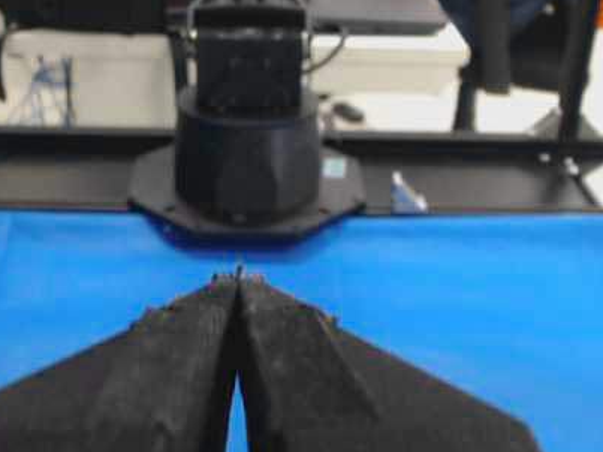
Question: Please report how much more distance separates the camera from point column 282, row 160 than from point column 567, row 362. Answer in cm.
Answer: 66.8 cm

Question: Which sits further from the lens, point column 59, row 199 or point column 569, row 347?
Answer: Point column 59, row 199

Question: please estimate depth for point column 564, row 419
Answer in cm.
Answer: 11.1 cm

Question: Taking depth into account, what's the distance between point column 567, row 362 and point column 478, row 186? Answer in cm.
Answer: 82.2 cm

